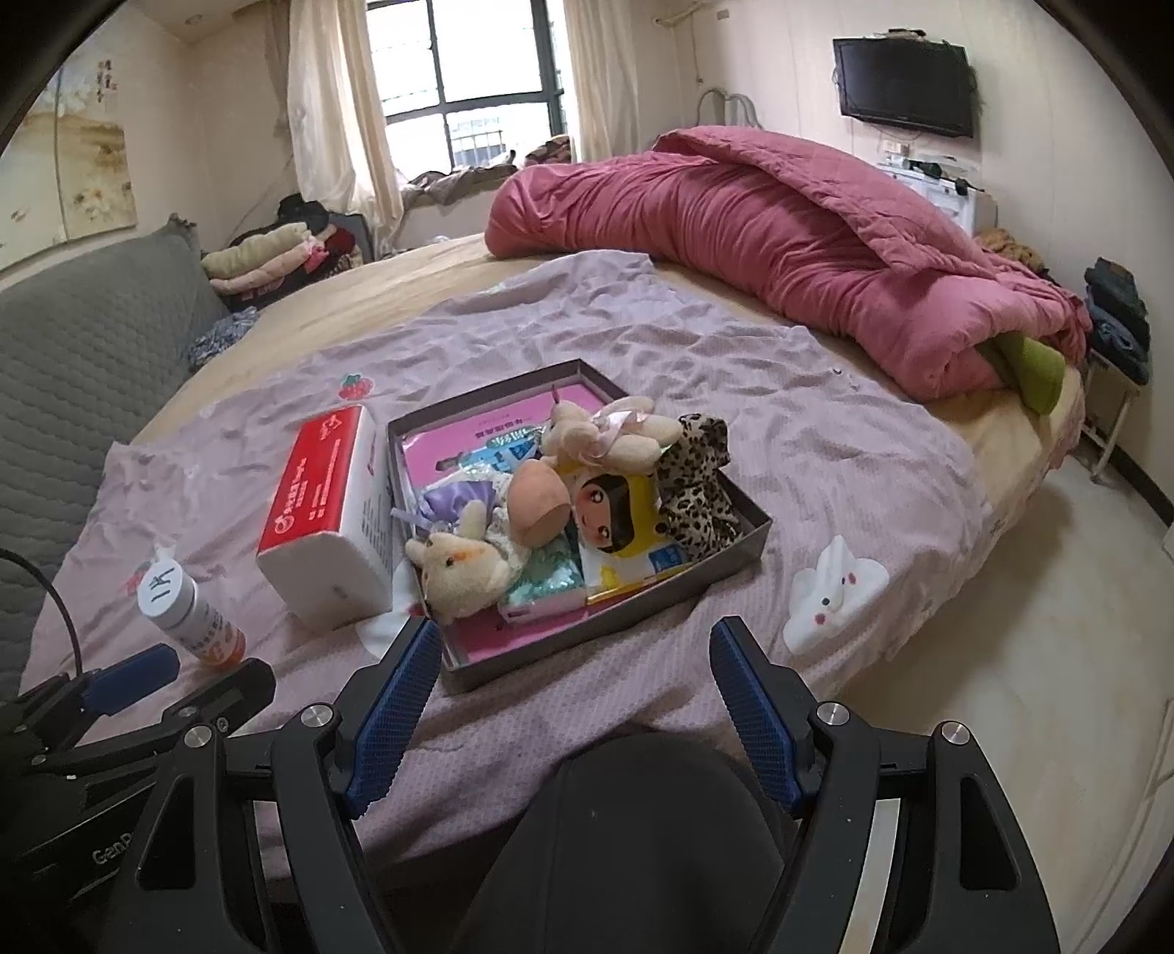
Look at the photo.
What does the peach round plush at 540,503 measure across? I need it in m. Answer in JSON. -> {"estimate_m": 0.039}
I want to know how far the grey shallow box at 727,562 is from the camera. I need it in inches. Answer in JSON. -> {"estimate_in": 11.0}
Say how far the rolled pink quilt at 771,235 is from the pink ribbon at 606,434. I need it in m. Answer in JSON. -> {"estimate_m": 0.558}
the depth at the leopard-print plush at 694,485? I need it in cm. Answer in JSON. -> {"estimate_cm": 28.0}
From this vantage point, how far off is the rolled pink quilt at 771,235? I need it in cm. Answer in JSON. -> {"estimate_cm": 56.6}
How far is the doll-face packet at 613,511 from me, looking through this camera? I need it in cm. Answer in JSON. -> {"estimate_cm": 28.6}
